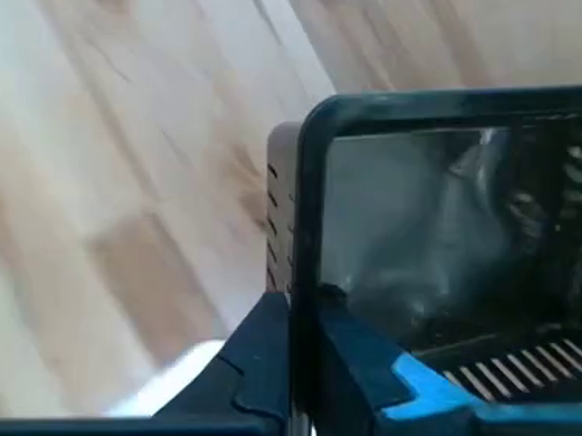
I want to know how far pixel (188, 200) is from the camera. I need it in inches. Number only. 8.7
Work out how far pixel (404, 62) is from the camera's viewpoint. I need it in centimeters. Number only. 20.6
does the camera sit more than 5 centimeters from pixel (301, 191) yes
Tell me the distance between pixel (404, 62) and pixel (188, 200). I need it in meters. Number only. 0.106
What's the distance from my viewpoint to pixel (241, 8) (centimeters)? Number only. 20.9
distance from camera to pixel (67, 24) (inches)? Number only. 8.6
